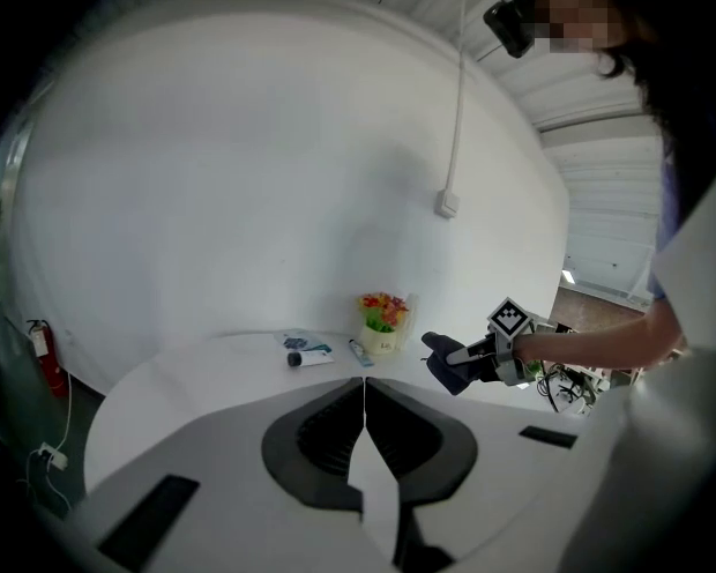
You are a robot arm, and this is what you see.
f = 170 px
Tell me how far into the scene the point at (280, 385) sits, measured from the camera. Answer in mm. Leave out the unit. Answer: 312
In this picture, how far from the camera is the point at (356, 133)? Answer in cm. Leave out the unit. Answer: 47.1
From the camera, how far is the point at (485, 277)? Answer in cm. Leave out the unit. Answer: 78.0
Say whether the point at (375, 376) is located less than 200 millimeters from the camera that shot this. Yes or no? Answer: no
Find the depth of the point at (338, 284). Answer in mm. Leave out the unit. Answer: 570
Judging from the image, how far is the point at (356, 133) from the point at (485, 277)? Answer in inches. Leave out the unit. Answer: 34.0
